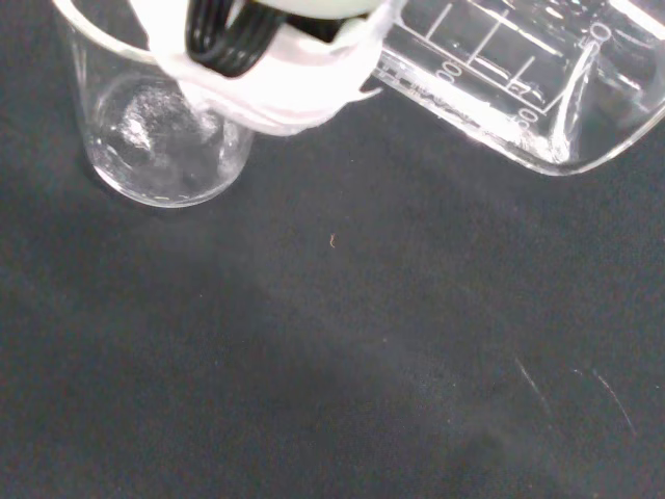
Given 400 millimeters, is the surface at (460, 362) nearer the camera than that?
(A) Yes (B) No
A
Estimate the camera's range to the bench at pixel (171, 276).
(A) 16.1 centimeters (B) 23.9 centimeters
B
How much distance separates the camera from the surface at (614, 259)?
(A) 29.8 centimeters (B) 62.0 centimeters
A
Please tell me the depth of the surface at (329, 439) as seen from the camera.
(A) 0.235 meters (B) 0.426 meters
A
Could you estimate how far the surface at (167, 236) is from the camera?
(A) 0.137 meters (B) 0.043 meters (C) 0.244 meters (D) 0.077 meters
C
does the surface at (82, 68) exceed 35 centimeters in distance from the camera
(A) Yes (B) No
B
